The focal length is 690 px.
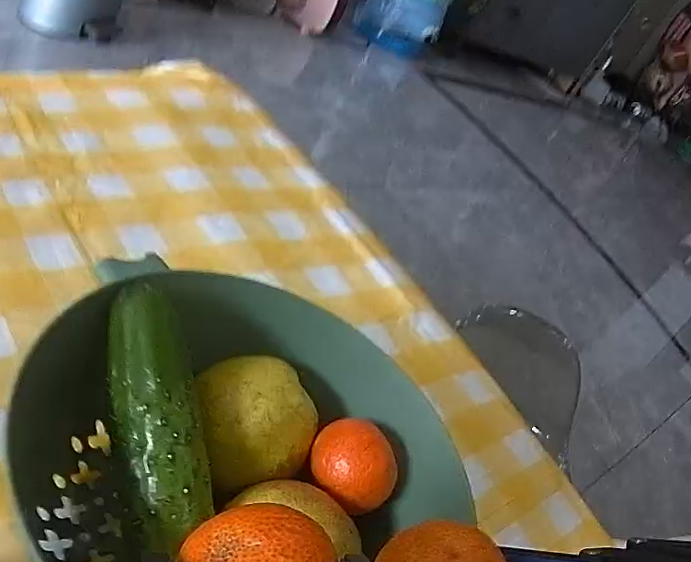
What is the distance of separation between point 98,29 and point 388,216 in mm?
814

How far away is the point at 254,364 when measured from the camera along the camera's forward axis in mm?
306

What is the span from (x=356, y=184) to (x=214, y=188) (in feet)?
3.451

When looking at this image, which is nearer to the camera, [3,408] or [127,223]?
[3,408]

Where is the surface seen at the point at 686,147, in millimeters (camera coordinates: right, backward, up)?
(2532, -4596, 1076)

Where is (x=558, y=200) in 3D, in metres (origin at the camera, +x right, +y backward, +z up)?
(0.704, -2.198, 0.284)

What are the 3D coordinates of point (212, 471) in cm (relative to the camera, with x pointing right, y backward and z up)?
(-5.6, -28.0, -8.1)

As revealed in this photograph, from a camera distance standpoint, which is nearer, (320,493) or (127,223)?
(320,493)

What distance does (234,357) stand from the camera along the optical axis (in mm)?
320

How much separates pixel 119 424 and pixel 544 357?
2.210 ft

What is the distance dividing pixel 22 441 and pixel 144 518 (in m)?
0.055

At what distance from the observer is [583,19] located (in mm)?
3101

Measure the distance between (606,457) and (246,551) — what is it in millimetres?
1315

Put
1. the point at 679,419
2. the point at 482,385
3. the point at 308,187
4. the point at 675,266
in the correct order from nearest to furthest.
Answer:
the point at 482,385, the point at 308,187, the point at 679,419, the point at 675,266

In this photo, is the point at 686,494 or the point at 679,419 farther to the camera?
the point at 679,419

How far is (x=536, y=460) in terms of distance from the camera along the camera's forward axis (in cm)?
46.4

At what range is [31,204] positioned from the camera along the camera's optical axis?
1.306ft

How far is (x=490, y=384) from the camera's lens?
0.498 meters

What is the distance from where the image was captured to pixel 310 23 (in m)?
2.165

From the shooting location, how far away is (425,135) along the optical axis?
1.982 metres

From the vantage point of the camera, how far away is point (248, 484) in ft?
0.933

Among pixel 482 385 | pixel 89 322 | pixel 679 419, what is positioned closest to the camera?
pixel 89 322

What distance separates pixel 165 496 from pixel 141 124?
36.5 centimetres
